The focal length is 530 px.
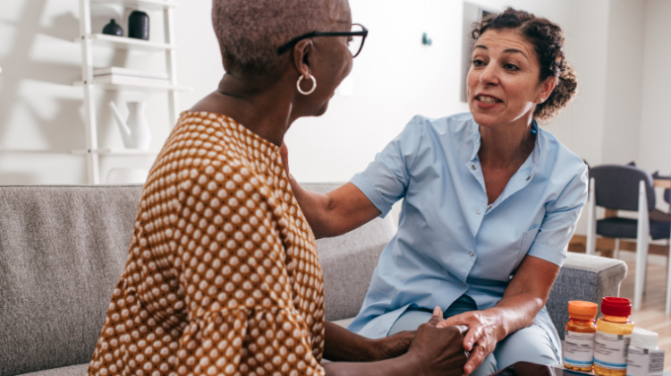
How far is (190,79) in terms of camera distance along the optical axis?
267cm

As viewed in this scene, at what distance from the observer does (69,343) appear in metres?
1.30

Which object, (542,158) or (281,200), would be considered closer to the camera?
(281,200)

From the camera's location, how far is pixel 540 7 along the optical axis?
4.95 meters

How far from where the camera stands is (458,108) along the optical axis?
13.7 feet

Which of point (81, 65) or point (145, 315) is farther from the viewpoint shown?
point (81, 65)

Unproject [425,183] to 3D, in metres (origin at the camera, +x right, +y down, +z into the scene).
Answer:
(0.22, -0.01, 1.29)

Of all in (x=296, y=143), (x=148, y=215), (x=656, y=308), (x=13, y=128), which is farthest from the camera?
(x=656, y=308)

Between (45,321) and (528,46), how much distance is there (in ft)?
4.27

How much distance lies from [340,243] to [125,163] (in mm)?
1172

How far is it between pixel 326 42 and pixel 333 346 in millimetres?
525

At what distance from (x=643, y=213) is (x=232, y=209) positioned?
3.73 m

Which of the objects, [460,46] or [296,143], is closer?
[296,143]

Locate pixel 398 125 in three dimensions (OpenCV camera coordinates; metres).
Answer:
(0.44, -0.44, 3.74)

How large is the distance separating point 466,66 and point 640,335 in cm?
355

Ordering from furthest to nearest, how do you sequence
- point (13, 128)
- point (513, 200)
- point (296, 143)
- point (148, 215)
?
point (296, 143)
point (13, 128)
point (513, 200)
point (148, 215)

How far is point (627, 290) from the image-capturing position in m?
4.19

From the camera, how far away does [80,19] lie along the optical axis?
87.7 inches

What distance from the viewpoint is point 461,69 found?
4168 mm

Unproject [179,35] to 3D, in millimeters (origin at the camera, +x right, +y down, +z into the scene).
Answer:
(-765, -748, 2615)

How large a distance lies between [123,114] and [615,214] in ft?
13.1

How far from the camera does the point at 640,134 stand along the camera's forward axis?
18.3ft

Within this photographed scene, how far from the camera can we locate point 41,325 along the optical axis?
4.12 ft
